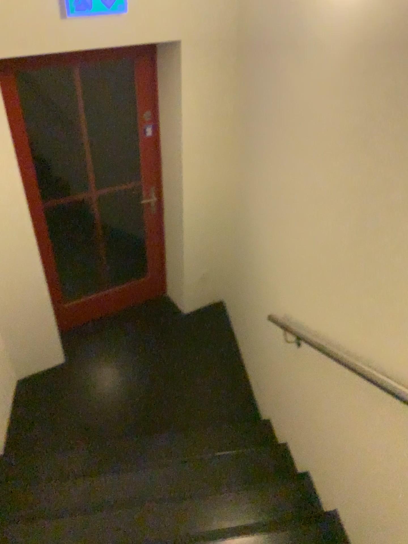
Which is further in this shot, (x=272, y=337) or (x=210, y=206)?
(x=210, y=206)

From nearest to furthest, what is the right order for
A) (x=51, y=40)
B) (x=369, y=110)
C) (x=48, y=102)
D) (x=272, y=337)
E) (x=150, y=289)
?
(x=369, y=110), (x=51, y=40), (x=272, y=337), (x=48, y=102), (x=150, y=289)

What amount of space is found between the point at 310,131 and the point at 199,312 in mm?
2295

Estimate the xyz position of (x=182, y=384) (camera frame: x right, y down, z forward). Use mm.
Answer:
(-144, 837, 3229)

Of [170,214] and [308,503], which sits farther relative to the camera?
[170,214]

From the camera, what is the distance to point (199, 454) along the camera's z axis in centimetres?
250

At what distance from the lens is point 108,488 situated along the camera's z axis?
2.24 meters

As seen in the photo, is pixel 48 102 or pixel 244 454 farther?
pixel 48 102

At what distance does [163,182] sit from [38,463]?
6.60 feet

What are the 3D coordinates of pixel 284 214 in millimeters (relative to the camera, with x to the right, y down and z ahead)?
(406, -257, 2275)

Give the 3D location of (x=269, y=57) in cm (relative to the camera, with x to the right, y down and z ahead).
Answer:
(33, -102, 224)

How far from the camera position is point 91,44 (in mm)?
2365

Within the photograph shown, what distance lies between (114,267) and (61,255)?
0.59 m

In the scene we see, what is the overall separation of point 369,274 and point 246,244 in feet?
5.32

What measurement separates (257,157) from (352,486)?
1744 mm

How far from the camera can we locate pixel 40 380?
10.6 ft

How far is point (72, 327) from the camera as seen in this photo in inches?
143

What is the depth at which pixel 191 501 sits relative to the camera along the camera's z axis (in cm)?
211

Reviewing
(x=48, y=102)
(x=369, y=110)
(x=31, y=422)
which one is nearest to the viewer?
(x=369, y=110)

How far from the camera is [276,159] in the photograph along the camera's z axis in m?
2.31

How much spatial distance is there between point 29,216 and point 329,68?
72.4 inches

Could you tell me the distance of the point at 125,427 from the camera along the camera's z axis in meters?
2.84

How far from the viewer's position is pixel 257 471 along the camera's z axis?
2.31 meters
